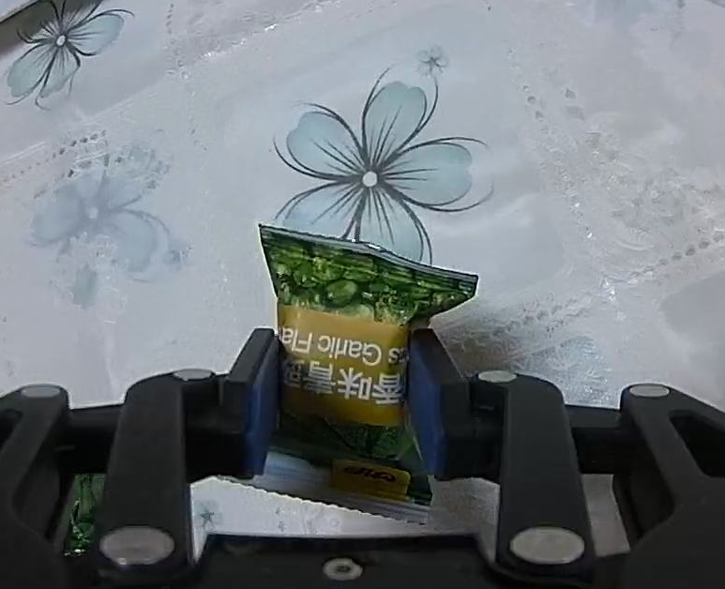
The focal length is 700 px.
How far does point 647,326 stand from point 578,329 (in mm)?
23

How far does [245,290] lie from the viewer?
25.6 cm

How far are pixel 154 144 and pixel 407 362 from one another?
0.604 feet

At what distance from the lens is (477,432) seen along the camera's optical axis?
10.3 centimetres

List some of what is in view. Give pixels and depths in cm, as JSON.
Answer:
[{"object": "table", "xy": [657, 121], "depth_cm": 21.9}, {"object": "pea snack packet", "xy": [344, 357], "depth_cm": 14.6}]

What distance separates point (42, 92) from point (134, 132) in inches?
2.70

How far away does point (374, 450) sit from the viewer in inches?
5.86

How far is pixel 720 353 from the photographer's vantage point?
0.199m

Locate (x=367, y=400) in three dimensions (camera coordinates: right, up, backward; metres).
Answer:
(0.001, -0.022, -0.146)

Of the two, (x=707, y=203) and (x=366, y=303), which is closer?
(x=366, y=303)

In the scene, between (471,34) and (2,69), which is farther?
(2,69)

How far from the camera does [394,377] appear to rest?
144mm

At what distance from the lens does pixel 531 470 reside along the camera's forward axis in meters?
0.076

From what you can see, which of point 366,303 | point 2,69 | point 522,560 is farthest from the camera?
point 2,69

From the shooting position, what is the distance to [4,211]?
0.984 feet

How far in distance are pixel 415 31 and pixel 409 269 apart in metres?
0.145

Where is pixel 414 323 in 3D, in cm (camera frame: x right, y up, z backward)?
(1.1, -0.6, -14.5)

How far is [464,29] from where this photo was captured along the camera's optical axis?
0.248 meters
